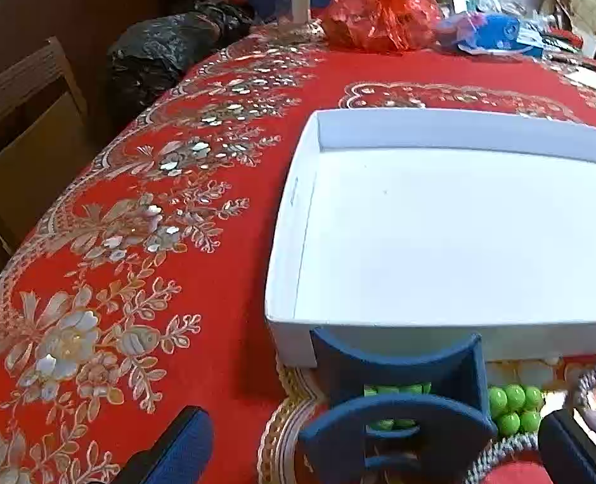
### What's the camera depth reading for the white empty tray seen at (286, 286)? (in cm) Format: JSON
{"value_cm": 17.6}

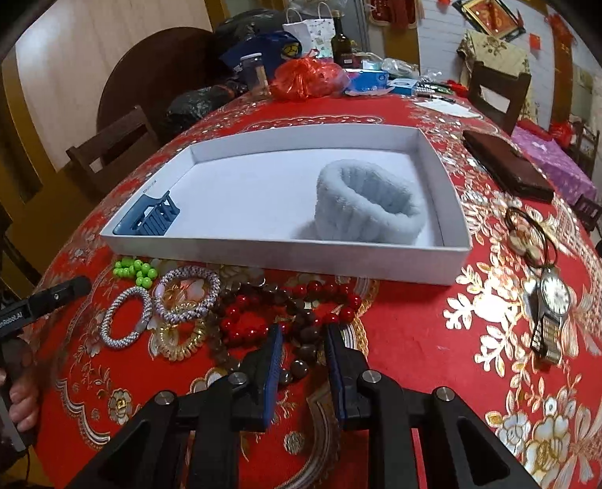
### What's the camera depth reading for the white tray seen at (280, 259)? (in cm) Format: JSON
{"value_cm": 15.3}

